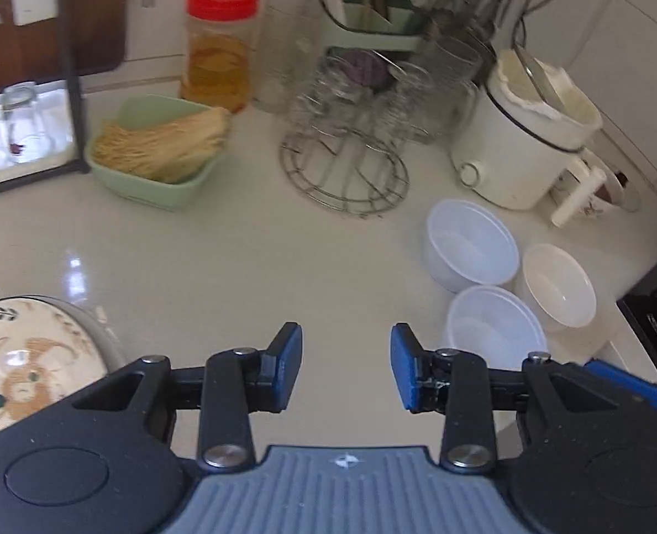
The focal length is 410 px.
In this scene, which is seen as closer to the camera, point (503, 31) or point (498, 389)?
point (498, 389)

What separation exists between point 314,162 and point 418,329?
244mm

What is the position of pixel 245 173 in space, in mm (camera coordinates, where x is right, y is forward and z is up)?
(-99, 473, 109)

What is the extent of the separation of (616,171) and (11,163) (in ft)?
3.563

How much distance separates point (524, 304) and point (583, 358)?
142mm

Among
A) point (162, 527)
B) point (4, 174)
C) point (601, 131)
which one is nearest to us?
point (162, 527)

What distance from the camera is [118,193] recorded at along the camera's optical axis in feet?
1.292

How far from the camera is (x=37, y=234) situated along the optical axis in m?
0.353

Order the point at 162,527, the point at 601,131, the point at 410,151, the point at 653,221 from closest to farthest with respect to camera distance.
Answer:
the point at 162,527 → the point at 410,151 → the point at 653,221 → the point at 601,131

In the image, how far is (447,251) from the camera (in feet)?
1.582

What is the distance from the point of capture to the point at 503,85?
0.454m

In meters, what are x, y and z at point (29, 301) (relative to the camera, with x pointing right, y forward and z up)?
(-0.240, 0.269, -0.032)

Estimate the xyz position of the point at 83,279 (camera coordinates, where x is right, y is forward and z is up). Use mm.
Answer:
(-234, 345, -16)

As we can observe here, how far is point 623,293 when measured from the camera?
21.07 inches

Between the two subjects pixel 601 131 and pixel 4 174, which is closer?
pixel 4 174

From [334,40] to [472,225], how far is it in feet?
0.977

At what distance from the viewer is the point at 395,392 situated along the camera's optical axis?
365mm

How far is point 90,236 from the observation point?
37.2 centimetres

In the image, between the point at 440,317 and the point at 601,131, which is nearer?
the point at 440,317

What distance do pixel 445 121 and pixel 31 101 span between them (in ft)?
1.801

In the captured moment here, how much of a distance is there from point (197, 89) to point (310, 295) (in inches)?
11.96

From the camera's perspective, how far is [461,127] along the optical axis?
55.4 cm

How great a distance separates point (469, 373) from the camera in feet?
0.301
